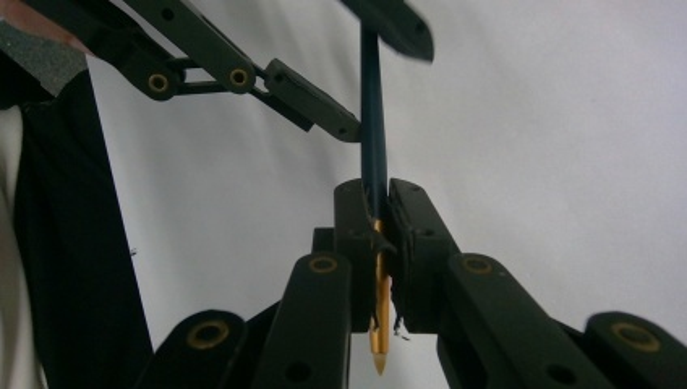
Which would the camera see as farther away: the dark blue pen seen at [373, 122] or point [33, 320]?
Point [33, 320], I'd say.
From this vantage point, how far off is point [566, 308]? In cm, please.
About 15.4 cm.
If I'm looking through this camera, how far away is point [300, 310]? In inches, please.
Around 2.3 in.
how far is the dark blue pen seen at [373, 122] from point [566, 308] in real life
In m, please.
Estimated: 0.129 m.
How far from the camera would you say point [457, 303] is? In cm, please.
Roughly 6.5 cm from the viewpoint.
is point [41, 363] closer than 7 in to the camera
no
